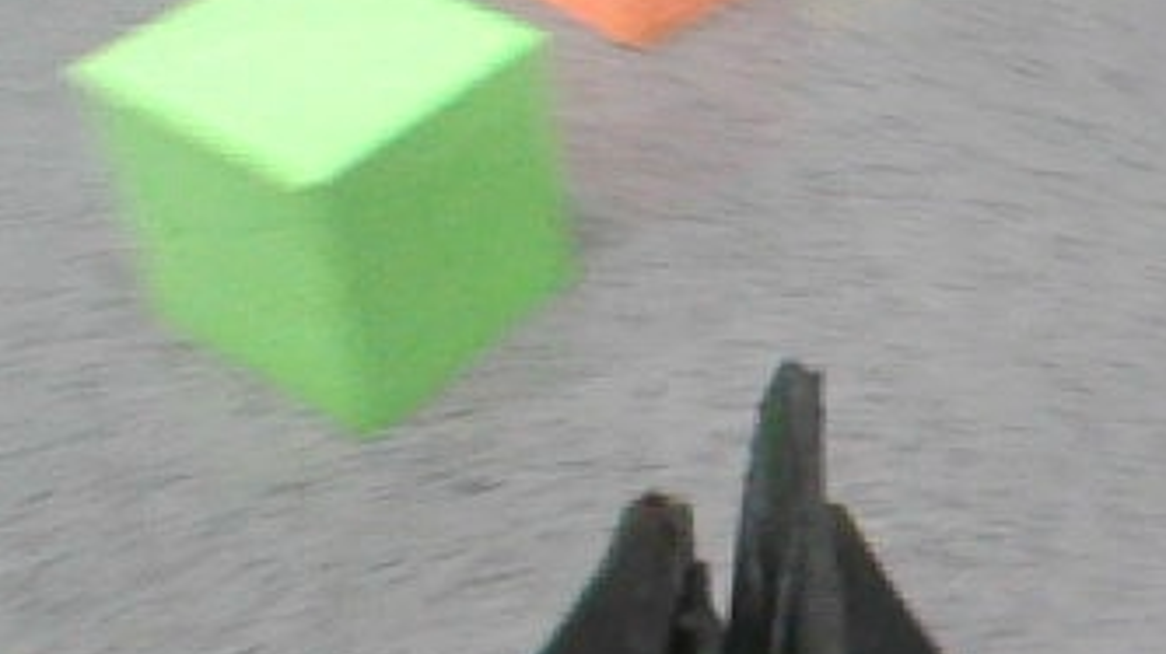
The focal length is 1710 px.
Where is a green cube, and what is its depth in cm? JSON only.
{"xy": [327, 138], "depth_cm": 29.7}
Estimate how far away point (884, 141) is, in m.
0.40
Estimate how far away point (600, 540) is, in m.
0.31
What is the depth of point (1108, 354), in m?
0.35
